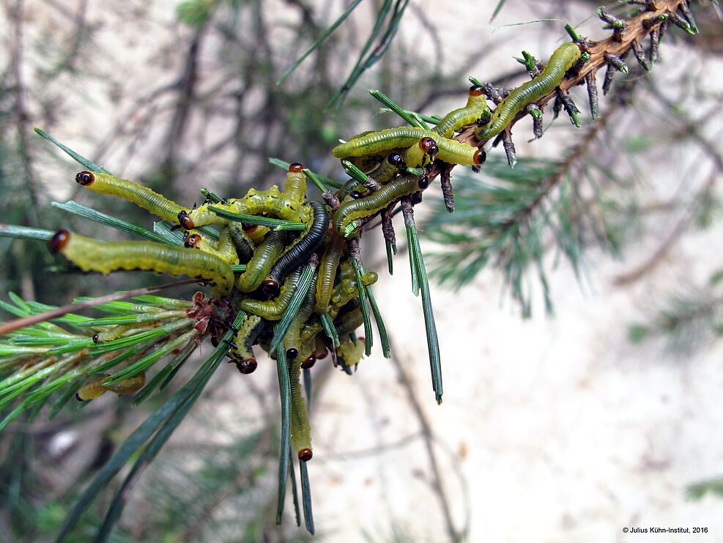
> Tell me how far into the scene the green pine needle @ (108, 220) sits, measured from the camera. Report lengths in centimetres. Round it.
8 cm
